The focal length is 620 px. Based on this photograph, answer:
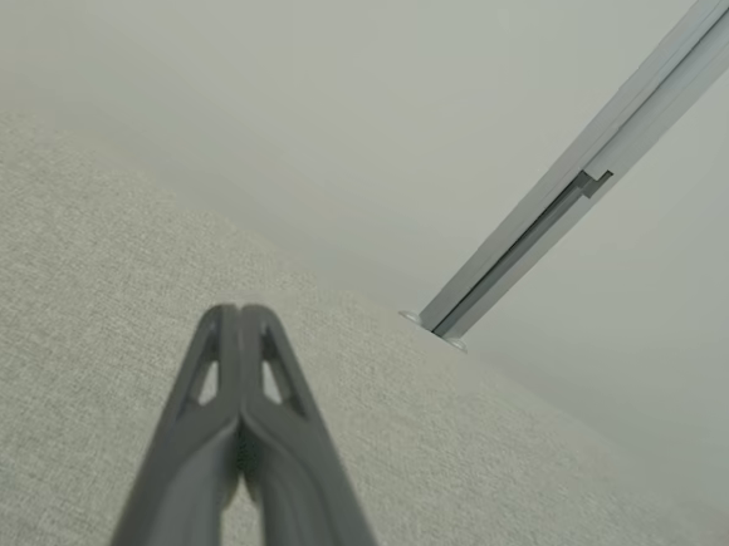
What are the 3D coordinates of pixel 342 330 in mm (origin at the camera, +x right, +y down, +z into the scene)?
(-15, 37, 398)

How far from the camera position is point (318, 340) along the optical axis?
1.207 ft

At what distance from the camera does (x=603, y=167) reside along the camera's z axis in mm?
738

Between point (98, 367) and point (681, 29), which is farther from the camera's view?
point (681, 29)

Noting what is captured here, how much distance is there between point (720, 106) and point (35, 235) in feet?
2.263

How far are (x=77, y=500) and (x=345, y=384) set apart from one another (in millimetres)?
171

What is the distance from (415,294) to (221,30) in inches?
15.57

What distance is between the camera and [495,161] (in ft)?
2.397

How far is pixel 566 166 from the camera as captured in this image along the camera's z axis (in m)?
0.738

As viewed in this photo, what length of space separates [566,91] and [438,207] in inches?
7.10

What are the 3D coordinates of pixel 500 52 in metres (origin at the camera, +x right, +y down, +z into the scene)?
(0.139, -0.230, 0.676)

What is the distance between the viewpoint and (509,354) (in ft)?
2.800

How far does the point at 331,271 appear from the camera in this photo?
0.794 meters

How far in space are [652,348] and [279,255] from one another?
0.589 m

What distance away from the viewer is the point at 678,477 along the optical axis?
0.935 metres

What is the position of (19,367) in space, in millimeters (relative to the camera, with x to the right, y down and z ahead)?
(-134, 37, 221)

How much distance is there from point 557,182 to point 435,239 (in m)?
0.148

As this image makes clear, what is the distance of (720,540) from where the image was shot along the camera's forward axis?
0.502m

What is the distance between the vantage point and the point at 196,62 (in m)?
0.673

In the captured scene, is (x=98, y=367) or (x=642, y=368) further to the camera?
(x=642, y=368)

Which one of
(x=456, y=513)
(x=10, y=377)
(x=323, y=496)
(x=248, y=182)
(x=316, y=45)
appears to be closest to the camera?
(x=323, y=496)

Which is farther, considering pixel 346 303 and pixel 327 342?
pixel 346 303

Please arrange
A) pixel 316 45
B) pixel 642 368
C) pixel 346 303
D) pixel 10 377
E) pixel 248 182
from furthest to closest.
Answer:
1. pixel 642 368
2. pixel 248 182
3. pixel 316 45
4. pixel 346 303
5. pixel 10 377
